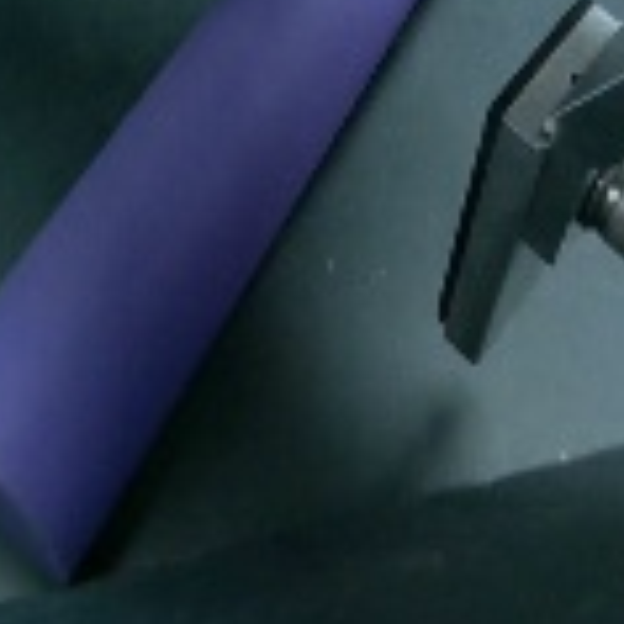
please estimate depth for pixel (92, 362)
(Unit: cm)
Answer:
12.3
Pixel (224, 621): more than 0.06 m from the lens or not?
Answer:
Yep
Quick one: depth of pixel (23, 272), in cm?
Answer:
12.9
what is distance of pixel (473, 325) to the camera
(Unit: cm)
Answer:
12.7
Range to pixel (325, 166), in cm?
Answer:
18.0
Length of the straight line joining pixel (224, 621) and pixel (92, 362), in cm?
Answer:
3.5
